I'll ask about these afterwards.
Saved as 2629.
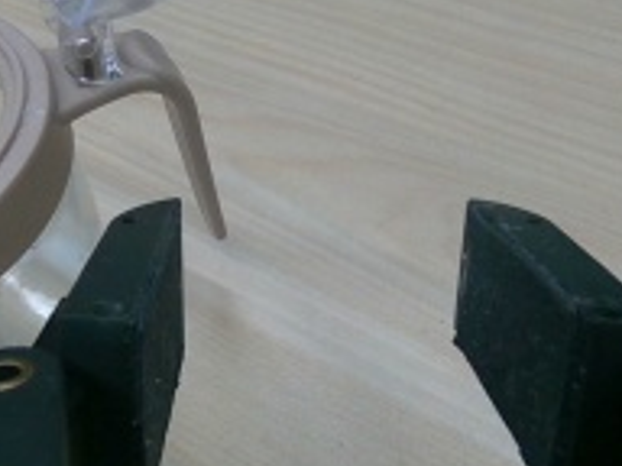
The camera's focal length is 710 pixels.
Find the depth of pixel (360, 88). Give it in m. 0.268 m
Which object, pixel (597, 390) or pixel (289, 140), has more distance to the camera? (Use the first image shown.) Pixel (289, 140)
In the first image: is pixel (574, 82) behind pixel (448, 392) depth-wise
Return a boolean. True
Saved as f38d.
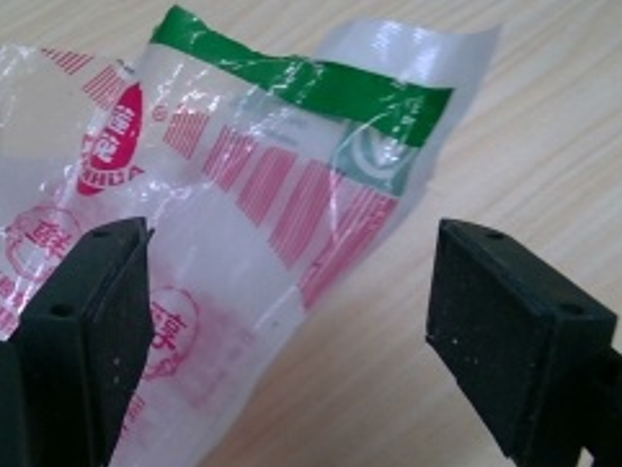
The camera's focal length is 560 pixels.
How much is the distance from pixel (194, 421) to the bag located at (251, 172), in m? 0.053 m
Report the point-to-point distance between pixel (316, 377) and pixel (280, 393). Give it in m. 0.011 m
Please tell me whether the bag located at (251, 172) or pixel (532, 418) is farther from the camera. The bag located at (251, 172)
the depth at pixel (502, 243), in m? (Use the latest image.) 0.097 m
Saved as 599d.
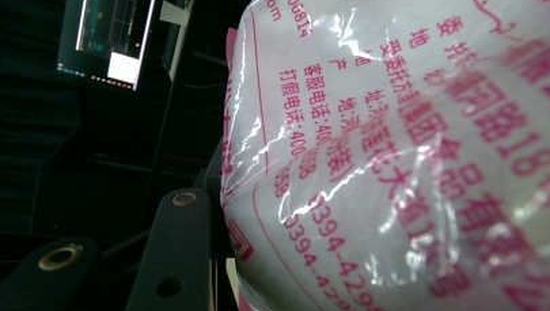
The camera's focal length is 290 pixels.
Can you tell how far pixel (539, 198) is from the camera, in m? 0.047 m
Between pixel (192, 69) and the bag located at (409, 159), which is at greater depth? Pixel (192, 69)
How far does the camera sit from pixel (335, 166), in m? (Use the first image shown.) 0.244 m
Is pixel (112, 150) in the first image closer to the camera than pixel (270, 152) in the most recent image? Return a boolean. False
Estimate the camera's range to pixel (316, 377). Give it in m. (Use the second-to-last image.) 0.157 m
